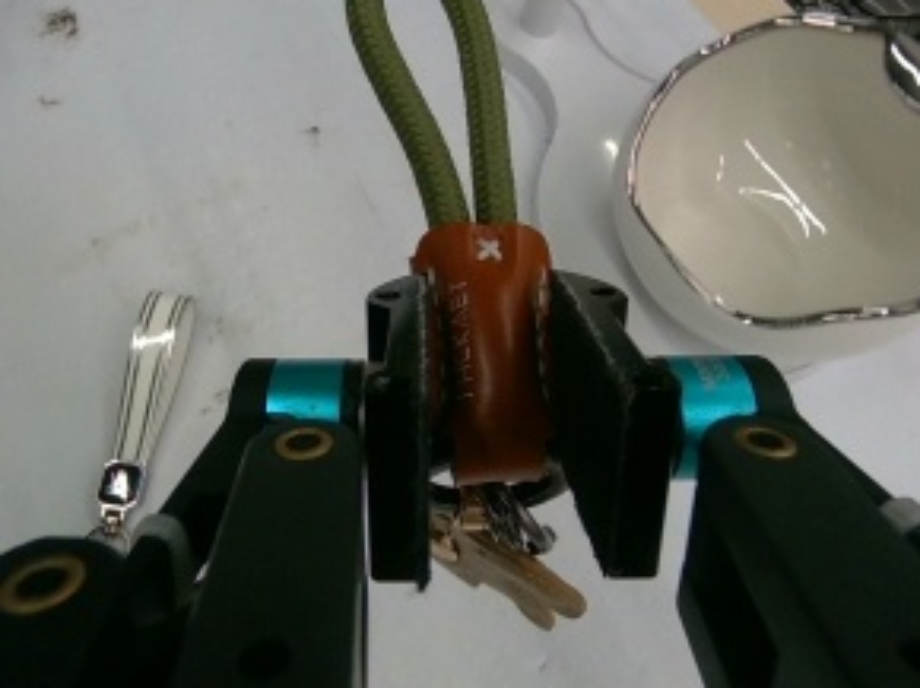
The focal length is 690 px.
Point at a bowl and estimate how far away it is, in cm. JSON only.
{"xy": [813, 175], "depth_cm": 30.6}
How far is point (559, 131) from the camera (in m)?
0.348
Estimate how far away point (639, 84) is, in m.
0.367
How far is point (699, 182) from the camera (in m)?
0.324
